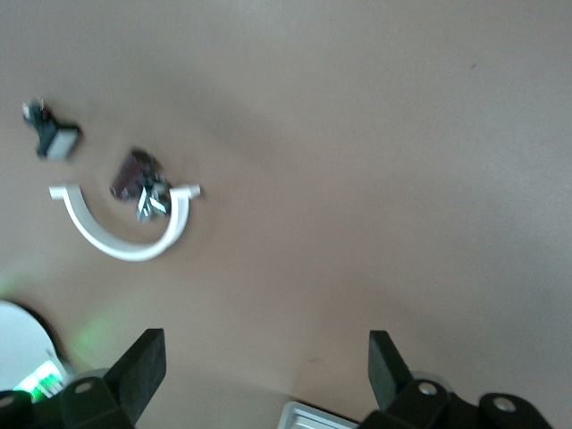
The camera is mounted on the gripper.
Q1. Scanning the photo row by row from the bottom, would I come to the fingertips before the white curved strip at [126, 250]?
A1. Yes.

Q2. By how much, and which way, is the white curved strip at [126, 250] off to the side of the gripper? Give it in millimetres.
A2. Probably 197 millimetres to the left.

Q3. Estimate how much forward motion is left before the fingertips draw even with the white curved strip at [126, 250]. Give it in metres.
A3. The white curved strip at [126, 250]: 0.276 metres.

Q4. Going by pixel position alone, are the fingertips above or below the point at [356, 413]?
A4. In the photo, the fingertips are above the point at [356, 413].

